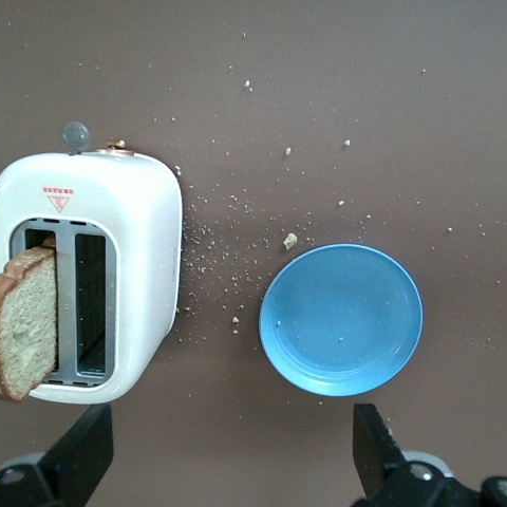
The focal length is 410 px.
Which side edge of the image, left or right, would the white toaster reach if pushed sideways along the longest route out?
A: right
B: left
A: right
Because of the white toaster, which side of the frame is the risky lane, right or left?
A: left
B: right
A: left
Which half of the picture would contain the blue plate at pixel x=342, y=314, left or right, after a flip that keeps the top and bottom edges where they are?
A: right
B: left
B: left
